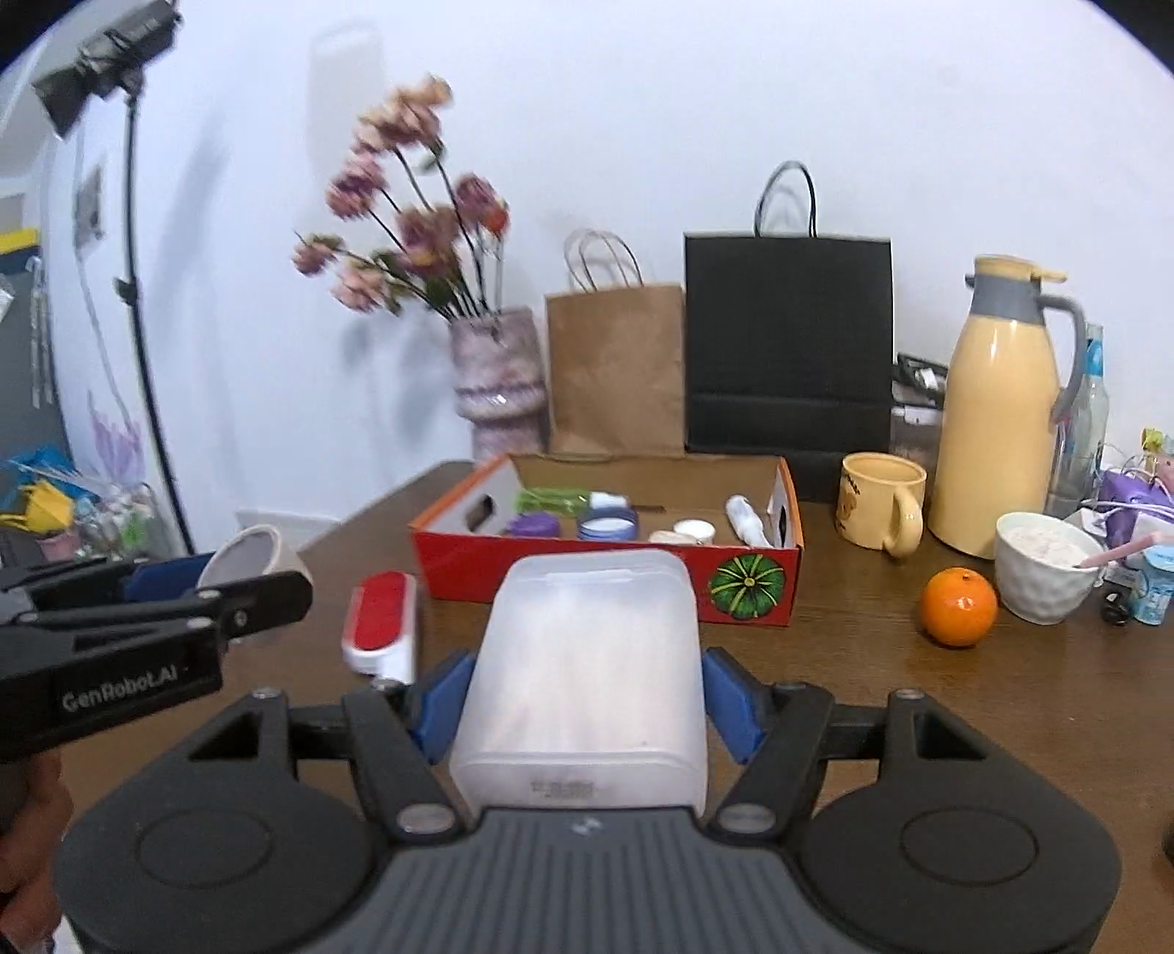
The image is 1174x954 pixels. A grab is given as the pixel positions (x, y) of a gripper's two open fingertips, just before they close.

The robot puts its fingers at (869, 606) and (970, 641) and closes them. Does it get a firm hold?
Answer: No

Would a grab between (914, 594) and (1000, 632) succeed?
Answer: Yes

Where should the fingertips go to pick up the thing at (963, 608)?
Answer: [[907, 599], [1004, 629]]

